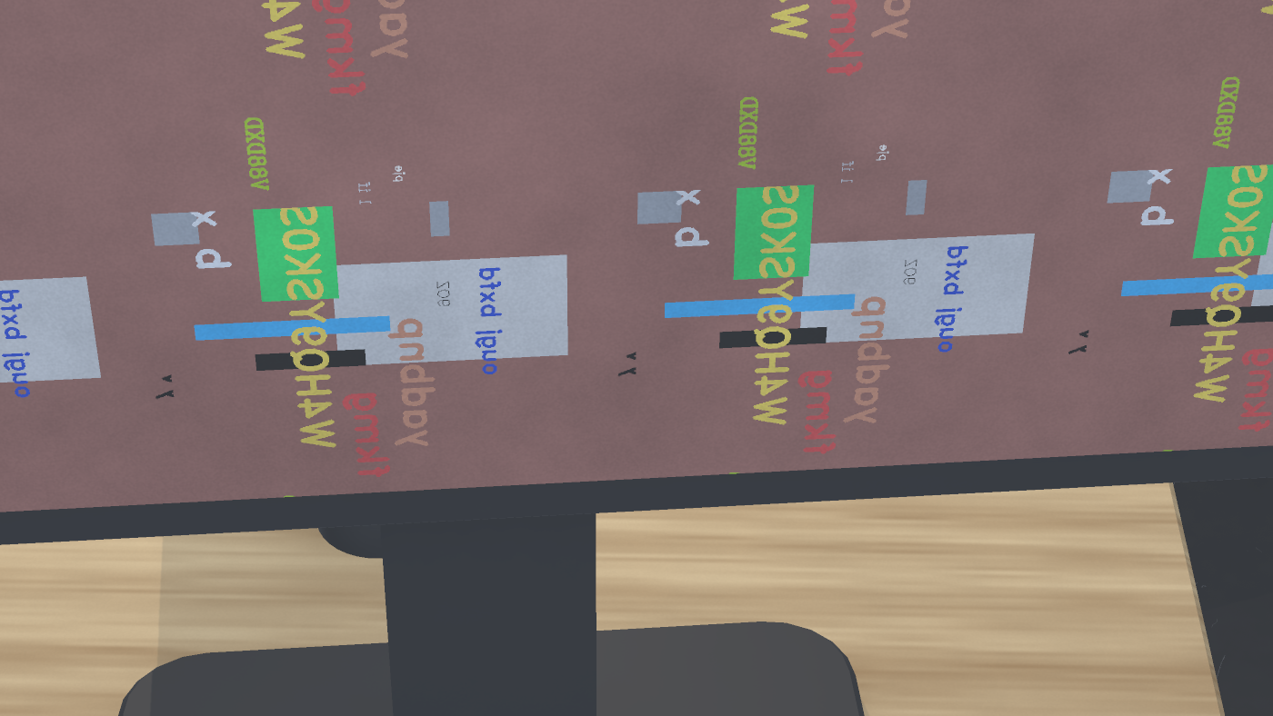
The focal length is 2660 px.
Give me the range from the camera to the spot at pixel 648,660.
0.803 metres

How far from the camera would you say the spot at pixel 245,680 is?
0.795 metres

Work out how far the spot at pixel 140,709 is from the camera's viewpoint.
0.785 metres

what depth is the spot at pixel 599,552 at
0.856 metres

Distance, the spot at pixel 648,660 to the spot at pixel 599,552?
0.062 metres

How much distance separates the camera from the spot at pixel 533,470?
0.657 metres

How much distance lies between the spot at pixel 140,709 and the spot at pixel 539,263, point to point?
0.243 metres

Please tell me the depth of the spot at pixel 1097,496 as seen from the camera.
0.880 metres

